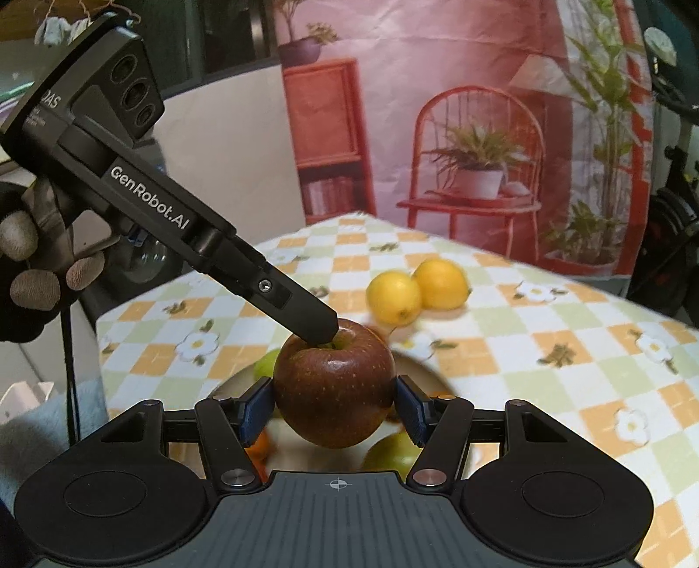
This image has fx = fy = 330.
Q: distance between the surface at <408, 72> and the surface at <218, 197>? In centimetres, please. Approximately 90.1 centimetres.
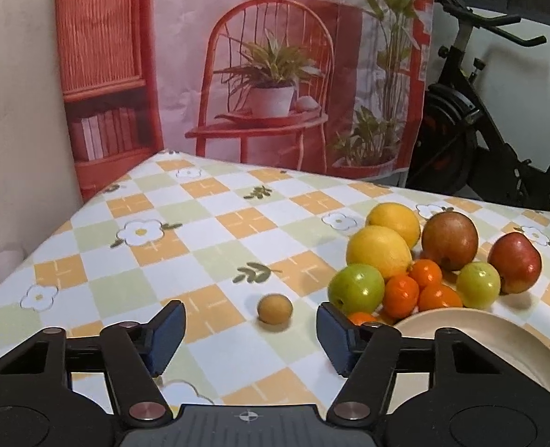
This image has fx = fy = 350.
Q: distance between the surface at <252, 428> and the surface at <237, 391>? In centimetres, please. Approximately 18.6 centimetres.
